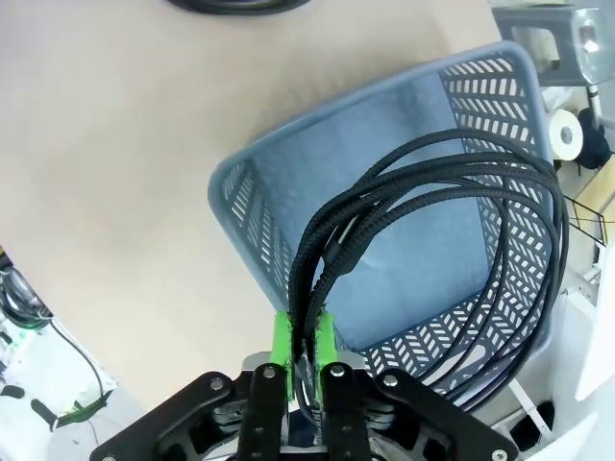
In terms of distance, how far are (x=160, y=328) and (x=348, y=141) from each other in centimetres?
28.7

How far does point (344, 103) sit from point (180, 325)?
0.305 meters

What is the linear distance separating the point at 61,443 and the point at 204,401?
2664 mm

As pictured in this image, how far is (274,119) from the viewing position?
289 millimetres

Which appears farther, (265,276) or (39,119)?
(39,119)

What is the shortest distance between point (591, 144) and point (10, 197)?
6.375 ft

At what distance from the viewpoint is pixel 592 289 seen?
0.616 meters

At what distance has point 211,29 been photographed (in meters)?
0.248

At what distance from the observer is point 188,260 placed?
33.6cm

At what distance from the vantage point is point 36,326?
18.42 inches

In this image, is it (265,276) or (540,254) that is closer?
(265,276)

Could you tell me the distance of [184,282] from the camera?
13.60 inches

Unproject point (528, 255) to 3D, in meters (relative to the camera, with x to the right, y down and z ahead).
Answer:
(0.206, 0.017, 0.280)

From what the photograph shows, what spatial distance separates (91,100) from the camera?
10.06 inches

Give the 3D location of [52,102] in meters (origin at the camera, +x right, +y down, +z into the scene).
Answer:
(-0.241, -0.128, 0.247)

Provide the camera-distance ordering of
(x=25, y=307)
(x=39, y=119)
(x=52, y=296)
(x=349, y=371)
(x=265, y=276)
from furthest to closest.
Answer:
(x=25, y=307)
(x=52, y=296)
(x=39, y=119)
(x=265, y=276)
(x=349, y=371)

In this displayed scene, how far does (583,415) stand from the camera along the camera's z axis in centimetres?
151.7

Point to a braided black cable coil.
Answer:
[423, 222]
